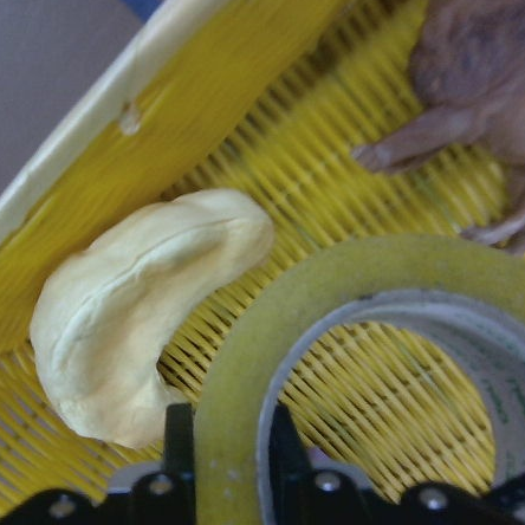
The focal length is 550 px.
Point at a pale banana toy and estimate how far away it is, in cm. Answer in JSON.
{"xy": [108, 312], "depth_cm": 17.0}
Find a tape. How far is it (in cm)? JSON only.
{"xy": [465, 295], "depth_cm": 13.1}
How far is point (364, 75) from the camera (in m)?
0.185
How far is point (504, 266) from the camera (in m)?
0.133
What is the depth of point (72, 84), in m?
0.205
